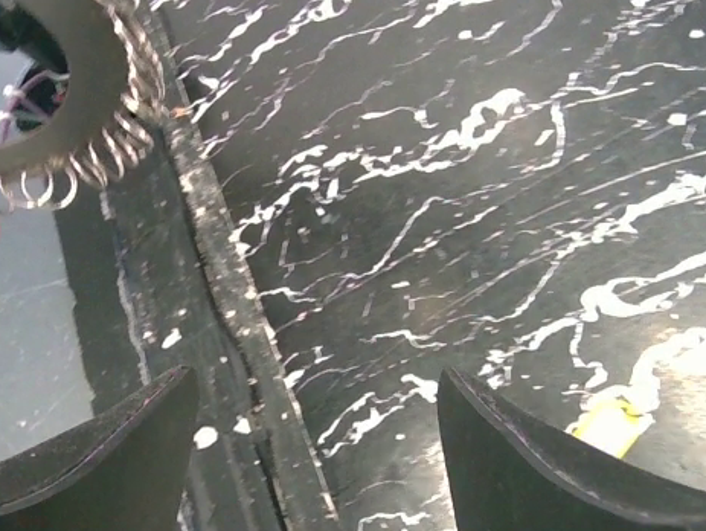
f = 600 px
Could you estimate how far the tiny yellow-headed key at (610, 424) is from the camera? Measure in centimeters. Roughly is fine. 28 cm
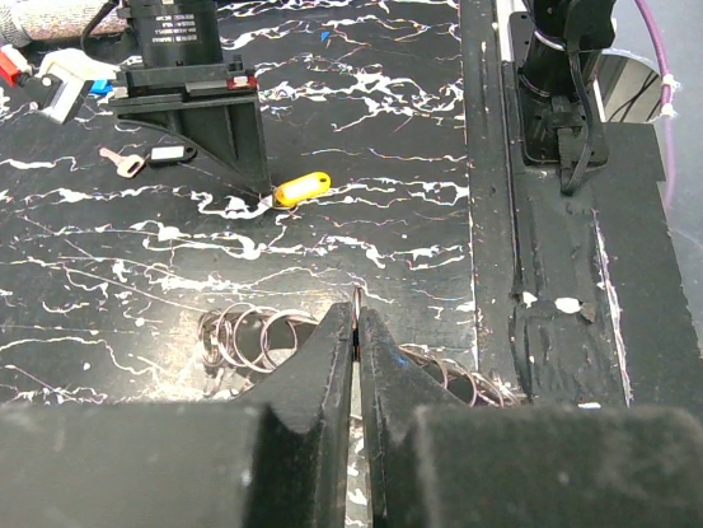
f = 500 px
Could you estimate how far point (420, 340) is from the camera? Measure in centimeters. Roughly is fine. 36 cm
